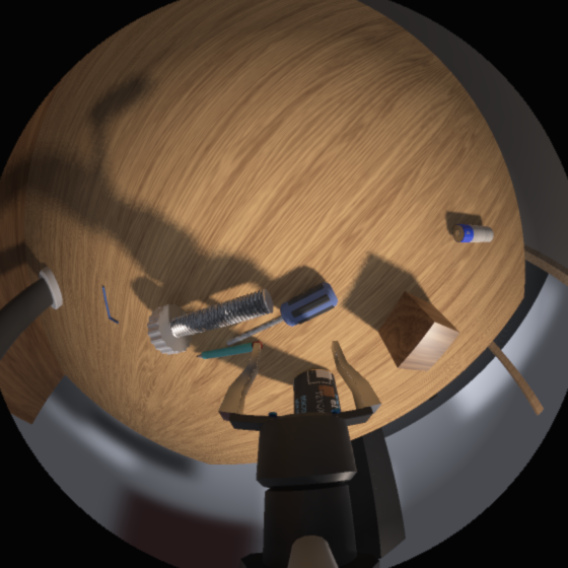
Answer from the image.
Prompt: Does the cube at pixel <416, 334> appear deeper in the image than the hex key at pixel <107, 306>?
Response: No.

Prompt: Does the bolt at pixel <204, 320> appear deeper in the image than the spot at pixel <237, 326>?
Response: No.

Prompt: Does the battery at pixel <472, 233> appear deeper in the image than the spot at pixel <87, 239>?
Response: No.

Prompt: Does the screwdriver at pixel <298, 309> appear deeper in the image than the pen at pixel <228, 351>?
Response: No.

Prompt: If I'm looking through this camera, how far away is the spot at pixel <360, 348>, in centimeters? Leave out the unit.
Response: 19.5

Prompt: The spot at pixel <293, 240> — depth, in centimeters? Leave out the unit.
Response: 14.4

